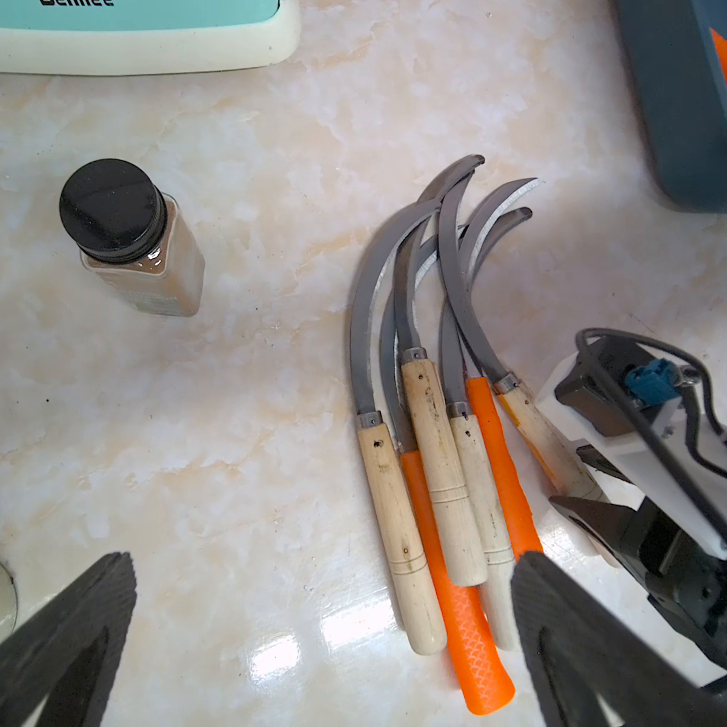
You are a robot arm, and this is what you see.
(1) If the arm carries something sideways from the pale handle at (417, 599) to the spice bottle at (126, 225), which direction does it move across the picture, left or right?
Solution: Left.
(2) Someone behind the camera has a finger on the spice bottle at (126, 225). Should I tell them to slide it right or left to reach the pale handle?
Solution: Right.
